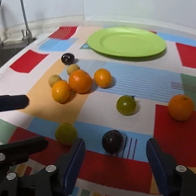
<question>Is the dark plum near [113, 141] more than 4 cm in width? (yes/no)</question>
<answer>no</answer>
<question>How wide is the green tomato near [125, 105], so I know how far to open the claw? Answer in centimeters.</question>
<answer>3.0 cm</answer>
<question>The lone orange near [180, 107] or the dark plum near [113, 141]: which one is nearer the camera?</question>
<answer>the dark plum</answer>
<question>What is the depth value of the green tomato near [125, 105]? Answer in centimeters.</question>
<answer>19.6 cm</answer>
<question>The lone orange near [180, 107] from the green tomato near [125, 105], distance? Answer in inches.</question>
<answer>3.1 in</answer>
